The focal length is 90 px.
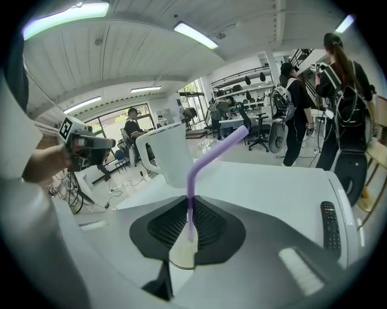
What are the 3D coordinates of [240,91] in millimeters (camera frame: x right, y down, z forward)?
(1428, -1780, 2192)

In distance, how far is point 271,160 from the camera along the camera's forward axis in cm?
134.7

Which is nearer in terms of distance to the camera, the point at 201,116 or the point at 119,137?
the point at 119,137

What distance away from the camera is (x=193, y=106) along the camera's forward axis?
5.151m

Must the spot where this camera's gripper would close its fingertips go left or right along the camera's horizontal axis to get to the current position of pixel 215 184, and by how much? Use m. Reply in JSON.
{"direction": "right", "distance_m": 0.095}

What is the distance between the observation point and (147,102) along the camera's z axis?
435.4 centimetres

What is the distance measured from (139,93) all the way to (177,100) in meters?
2.226

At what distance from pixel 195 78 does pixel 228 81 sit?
1.679 meters

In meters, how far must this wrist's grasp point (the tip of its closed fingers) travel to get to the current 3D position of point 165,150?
0.226

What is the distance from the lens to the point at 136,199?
358 mm

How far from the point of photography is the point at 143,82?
2.423m

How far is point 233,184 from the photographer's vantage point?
0.996 feet

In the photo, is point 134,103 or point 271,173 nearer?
point 271,173

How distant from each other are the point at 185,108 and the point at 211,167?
5.303 m

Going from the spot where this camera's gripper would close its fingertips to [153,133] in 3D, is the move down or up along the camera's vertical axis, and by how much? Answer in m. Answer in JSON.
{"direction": "up", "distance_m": 0.116}

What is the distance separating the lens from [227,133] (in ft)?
8.362

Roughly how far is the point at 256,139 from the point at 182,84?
13.129 ft

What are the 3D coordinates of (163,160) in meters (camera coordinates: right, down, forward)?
(-0.105, 0.032, 0.327)

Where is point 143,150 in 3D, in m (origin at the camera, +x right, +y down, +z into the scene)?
(-0.192, -0.007, 0.335)

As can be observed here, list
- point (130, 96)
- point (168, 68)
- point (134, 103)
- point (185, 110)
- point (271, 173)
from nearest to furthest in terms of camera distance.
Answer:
point (271, 173), point (168, 68), point (130, 96), point (134, 103), point (185, 110)

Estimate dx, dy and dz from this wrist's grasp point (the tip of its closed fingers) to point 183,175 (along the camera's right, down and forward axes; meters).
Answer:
(-0.026, 0.036, 0.240)

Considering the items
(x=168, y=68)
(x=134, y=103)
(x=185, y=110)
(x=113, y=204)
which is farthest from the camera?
(x=185, y=110)

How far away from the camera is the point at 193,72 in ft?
10.339

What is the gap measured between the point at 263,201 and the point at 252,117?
8.535 feet

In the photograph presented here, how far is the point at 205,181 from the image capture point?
14.27 inches

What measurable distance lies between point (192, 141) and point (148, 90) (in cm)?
331.1

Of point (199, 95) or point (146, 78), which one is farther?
point (199, 95)
